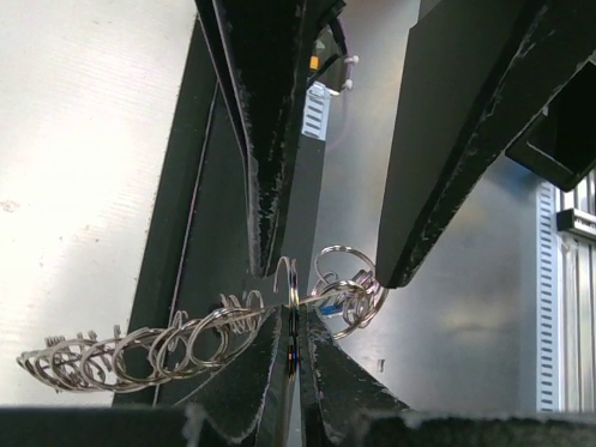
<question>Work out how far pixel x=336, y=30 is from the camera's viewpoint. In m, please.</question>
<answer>0.596 metres</answer>
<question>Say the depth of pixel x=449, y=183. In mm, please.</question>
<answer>102 millimetres</answer>
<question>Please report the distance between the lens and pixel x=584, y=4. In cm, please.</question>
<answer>8.0 centimetres</answer>
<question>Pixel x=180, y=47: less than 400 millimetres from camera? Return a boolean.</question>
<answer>false</answer>
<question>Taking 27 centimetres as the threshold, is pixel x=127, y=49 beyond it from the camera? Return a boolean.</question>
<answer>true</answer>
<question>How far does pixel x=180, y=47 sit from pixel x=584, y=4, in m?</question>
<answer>0.503 metres</answer>
